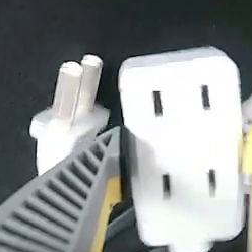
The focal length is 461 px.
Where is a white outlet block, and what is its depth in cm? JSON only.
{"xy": [181, 102], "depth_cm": 11.1}
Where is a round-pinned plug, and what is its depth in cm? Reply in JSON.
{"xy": [67, 107], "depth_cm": 12.2}
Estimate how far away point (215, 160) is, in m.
0.114
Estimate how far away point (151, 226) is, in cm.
11.8
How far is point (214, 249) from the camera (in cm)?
14.1
